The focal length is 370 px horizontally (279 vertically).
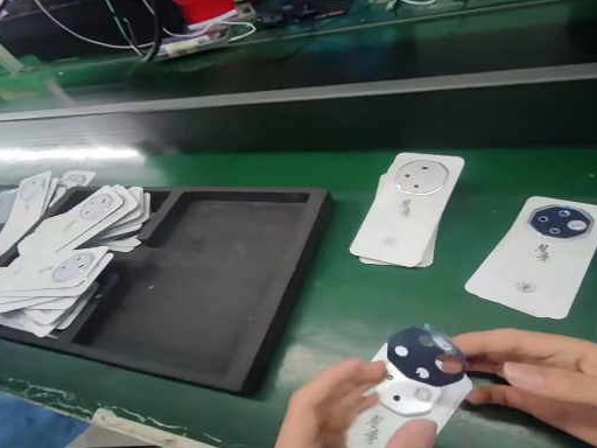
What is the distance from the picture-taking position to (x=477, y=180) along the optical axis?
0.446 metres

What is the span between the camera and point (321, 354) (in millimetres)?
321

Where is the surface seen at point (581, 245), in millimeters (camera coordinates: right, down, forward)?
(264, 27, 333)

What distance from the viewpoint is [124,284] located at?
454mm

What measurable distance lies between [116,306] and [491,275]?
40.5 cm

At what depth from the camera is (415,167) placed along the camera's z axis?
0.412 meters

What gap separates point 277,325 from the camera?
339 millimetres

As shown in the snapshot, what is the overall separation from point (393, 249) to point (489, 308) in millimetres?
114

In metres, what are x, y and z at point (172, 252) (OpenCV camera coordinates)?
(-0.158, 0.048, 0.474)

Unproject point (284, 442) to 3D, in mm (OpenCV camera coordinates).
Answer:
(-8, 155, 183)

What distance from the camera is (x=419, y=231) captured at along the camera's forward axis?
37.2cm

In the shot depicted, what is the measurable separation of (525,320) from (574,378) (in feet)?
0.455

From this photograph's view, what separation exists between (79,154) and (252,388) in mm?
737

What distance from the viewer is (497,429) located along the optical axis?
0.238 m

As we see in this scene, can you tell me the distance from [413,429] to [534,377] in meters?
0.069

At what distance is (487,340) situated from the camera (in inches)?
8.14

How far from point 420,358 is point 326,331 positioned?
13.5 cm

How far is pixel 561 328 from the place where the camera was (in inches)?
11.24
